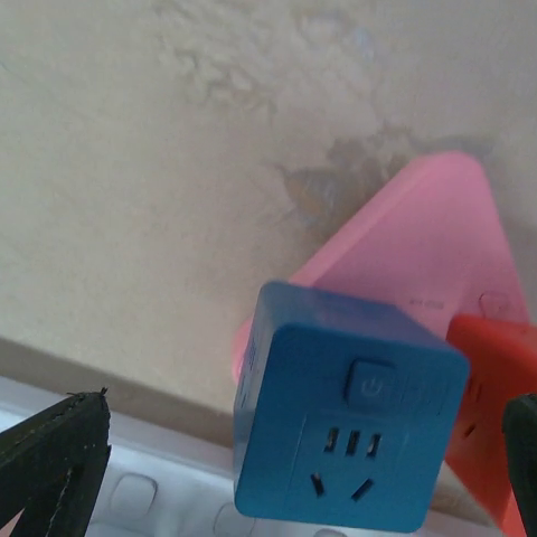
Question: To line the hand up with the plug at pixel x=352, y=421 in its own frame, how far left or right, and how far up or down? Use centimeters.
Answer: 1 cm right / 2 cm down

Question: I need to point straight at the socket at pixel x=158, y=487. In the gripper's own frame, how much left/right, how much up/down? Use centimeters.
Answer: 6 cm left / 8 cm down

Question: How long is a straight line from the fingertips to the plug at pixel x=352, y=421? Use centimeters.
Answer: 3 cm

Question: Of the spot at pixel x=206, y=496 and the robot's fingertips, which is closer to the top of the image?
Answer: the robot's fingertips

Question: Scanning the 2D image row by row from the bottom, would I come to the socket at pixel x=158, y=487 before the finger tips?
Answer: yes

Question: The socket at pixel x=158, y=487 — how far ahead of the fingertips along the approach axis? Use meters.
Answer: 0.04 m

